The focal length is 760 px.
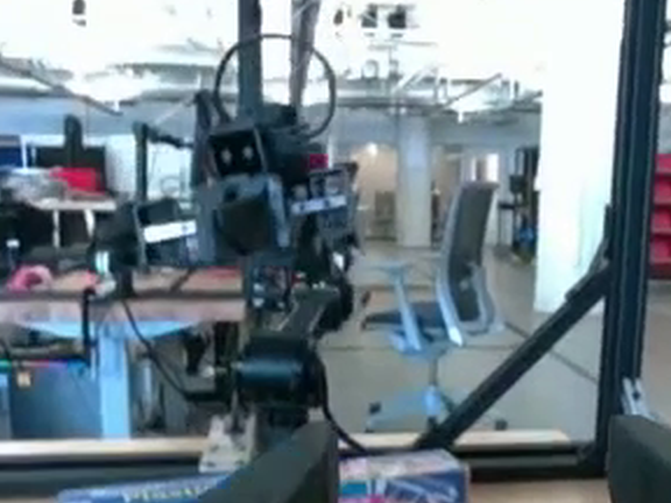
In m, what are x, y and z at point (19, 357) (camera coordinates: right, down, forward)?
(-0.958, 0.329, 2.379)

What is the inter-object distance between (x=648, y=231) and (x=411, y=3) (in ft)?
14.37

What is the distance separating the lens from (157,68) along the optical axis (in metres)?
5.21

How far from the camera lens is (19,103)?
5279mm

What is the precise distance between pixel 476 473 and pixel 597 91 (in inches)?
157.70

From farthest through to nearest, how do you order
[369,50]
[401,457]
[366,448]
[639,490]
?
1. [369,50]
2. [366,448]
3. [401,457]
4. [639,490]

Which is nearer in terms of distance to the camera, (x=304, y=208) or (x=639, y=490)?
(x=639, y=490)

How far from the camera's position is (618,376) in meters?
0.77

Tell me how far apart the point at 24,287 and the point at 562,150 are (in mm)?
3182

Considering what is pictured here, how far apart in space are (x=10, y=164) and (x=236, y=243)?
15.717 ft

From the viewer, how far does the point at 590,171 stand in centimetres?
433.8

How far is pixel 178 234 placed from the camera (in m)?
0.65

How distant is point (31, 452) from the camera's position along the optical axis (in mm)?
832

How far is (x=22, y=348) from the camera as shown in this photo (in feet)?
8.12

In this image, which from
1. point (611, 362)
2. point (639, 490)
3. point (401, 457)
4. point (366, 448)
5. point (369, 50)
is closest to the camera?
point (639, 490)

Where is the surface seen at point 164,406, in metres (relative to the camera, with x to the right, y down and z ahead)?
(-0.579, 0.533, 2.607)

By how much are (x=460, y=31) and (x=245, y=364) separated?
452.9 centimetres

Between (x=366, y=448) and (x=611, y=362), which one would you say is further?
(x=366, y=448)

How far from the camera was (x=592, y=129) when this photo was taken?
4.35 metres

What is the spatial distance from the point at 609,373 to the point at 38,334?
2.08 metres

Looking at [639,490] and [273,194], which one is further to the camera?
[273,194]

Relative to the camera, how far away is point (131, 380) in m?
2.33

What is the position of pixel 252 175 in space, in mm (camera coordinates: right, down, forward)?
(-64, -59, 621)
